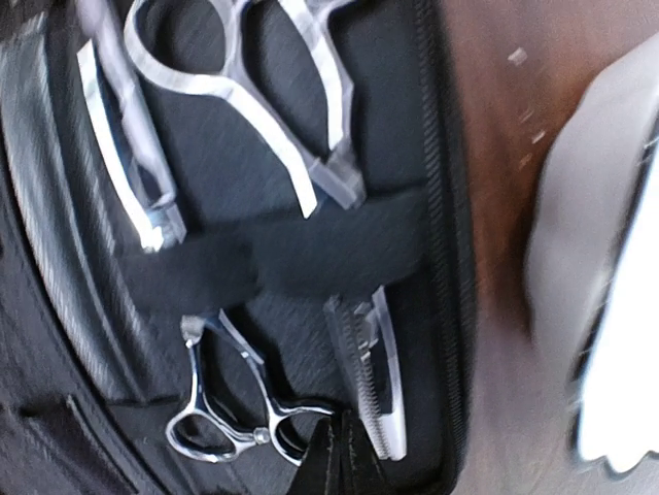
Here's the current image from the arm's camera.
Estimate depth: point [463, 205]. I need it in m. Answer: 0.08 m
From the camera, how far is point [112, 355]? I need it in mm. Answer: 87 mm
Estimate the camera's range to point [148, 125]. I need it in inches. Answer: 3 in
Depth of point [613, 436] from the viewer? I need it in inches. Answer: 2 in
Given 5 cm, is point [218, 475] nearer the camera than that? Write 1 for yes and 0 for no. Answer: 0
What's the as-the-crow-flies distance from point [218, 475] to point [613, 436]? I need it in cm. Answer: 13 cm
